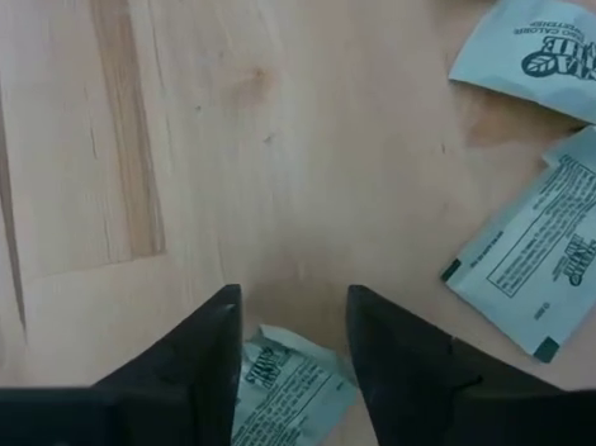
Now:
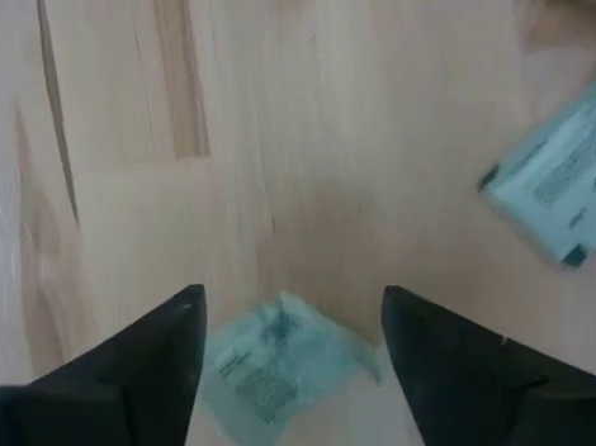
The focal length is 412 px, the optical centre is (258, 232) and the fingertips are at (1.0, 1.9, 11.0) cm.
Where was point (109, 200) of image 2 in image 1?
[60, 304]
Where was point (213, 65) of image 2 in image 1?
[169, 163]
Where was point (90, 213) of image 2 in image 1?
[38, 318]
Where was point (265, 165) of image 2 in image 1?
[222, 261]
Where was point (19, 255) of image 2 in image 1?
out of view
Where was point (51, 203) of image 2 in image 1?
out of view
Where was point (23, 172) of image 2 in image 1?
out of view
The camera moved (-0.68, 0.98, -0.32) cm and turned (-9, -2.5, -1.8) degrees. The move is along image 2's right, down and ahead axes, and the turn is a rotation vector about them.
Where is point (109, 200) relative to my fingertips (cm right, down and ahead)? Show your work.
In image 1: (60, 304)
Lens distortion: small
Without the rotation = (60, 304) rotated by (9, 2.5, 1.8) degrees = (83, 232)
Shift in y = 232 - 200 = 32 px
Pixels from centre = 232 - 232 = 0 px
Depth = (focal length * move down - pixels from centre * move ahead) / shift = (412 * 0.98 - 0 * (-0.32)) / 32 = (403.76 - 0) / 32 = 403.76 / 32 = 12.6 cm
Right of the camera = (x - centre x) * depth / focal length = (109 - 258) * 12.6 / 412 = -4.6 cm
Down from the camera = (y - centre y) * depth / focal length = (200 - 232) * 12.6 / 412 = -1.0 cm
Offset = (right, down, depth) - fingertips = (-4.6, -1.0, 12.6) - (1.0, 1.9, 11.0) = (-5.6, -2.9, 1.6) cm
Would closing now pinch that exact spot? no
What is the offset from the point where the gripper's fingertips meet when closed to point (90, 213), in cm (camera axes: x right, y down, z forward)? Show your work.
In image 1: (38, 318)
Lens distortion: small
Without the rotation = (38, 318) rotated by (9, 2.5, 1.8) degrees = (63, 245)
Shift in y = 245 - 213 = 32 px
Pixels from centre = 245 - 232 = 13 px
Depth = (focal length * move down - pixels from centre * move ahead) / shift = (412 * 0.98 - 13 * (-0.32)) / 32 = (403.76 - (-4.16)) / 32 = 407.92 / 32 = 12.7 cm
Right of the camera = (x - centre x) * depth / focal length = (90 - 258) * 12.7 / 412 = -5.2 cm
Down from the camera = (y - centre y) * depth / focal length = (213 - 232) * 12.7 / 412 = -0.6 cm
Offset = (right, down, depth) - fingertips = (-5.2, -0.6, 12.7) - (1.0, 1.9, 11.0) = (-6.2, -2.5, 1.7) cm
Would closing now pinch that exact spot? no
